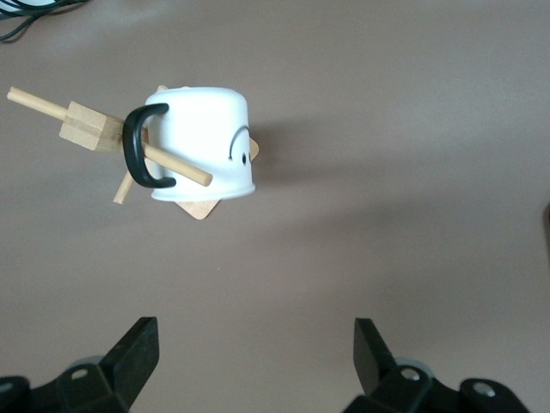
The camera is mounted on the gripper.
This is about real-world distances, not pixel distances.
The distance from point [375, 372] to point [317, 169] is 18.3 inches.
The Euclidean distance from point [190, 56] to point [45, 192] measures 13.1 inches.
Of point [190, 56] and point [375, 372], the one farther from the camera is point [190, 56].
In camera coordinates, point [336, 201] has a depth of 22.4 inches.
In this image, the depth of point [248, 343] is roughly 23.3 inches.
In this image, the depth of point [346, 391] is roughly 23.9 inches.
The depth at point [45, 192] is 21.8 inches.
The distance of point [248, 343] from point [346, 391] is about 7.9 inches.
